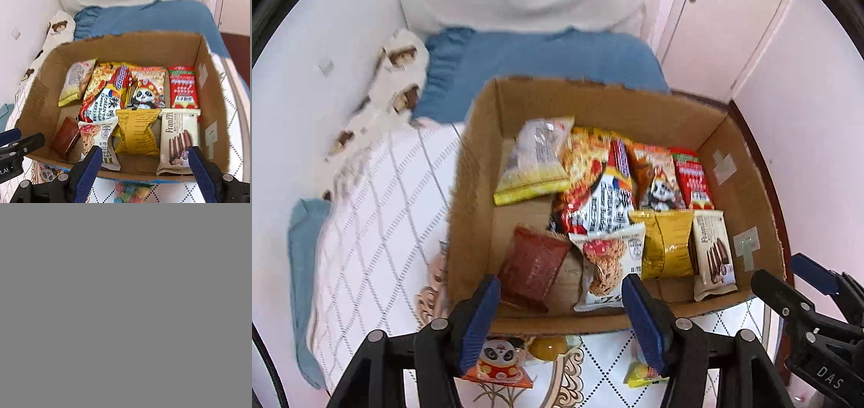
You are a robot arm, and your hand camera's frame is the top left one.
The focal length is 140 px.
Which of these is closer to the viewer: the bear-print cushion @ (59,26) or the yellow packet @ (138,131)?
yellow packet
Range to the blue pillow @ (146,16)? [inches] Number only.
42.3
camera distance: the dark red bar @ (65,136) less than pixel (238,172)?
No.
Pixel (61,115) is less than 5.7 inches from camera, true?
No.
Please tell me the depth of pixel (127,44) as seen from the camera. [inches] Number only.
11.4
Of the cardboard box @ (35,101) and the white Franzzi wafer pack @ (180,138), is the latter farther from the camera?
No.
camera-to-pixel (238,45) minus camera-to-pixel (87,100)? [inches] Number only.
37.6
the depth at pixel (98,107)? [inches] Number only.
11.3
